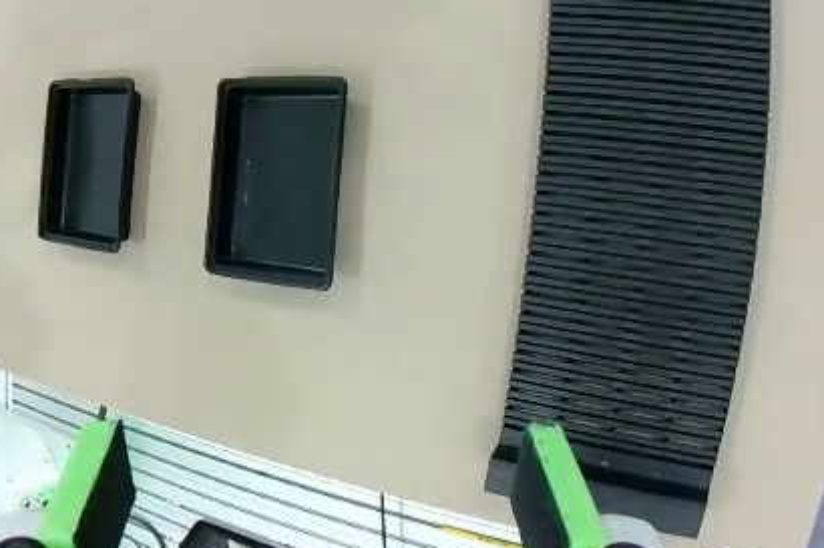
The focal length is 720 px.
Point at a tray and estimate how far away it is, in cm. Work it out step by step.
Location: (278, 127)
Edges: (268, 281), (283, 77)
Span in the image = sqrt((283 - 268)^2 + (281 - 77)^2) = 205 px
Real span: about 18.9 cm
Distance from the camera = focal length * real span / span in the image = 720 * 18.9 / 205 = 66.4 cm
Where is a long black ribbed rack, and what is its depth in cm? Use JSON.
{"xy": [658, 77], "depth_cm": 48.9}
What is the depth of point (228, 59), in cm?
71.1
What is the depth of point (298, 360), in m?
0.681
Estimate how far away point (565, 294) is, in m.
0.534
